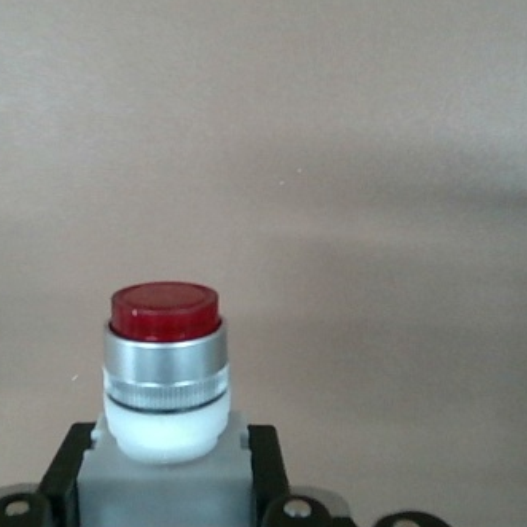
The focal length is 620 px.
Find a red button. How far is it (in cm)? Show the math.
Position in the image: (167, 312)
Endpoints: (112, 312), (217, 312)
Apparent size = 217 - 112 = 105 px
True size ≈ 2.3 cm
Depth = focal length * true size / apparent size = 620 * 2.3 / 105 = 13.6 cm
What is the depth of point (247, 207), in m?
0.287
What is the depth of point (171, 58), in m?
0.276
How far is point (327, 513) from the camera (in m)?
0.117
